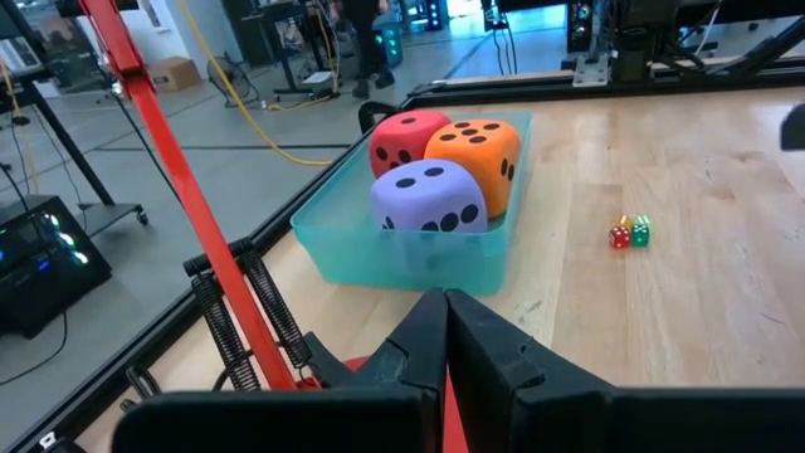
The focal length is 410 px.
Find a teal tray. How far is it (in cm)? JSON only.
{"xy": [367, 256], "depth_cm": 35.2}
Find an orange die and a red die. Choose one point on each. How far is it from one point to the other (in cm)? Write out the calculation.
Orange die: pixel (473, 142), depth ≈ 39.4 cm
Red die: pixel (404, 132), depth ≈ 44.6 cm
Offset in the image plane ≈ 7.1 cm
Depth offset = 44.6 − 39.4 = 5.2 cm
Total distance = √(offset in the image plane² + depth offset²) = √(7.1² + 5.2²) = 8.8 cm
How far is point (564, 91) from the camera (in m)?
0.70
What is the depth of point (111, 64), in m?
0.21
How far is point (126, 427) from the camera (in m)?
0.04
